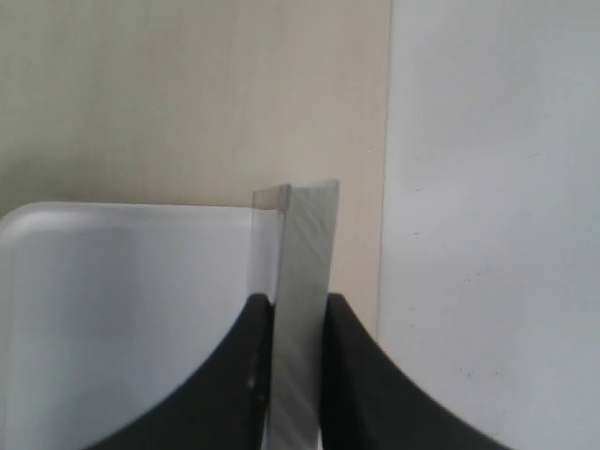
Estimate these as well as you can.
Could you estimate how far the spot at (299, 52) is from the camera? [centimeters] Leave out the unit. 45.4
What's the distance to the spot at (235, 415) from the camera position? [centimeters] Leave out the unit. 6.7
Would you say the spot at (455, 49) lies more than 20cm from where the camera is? Yes.
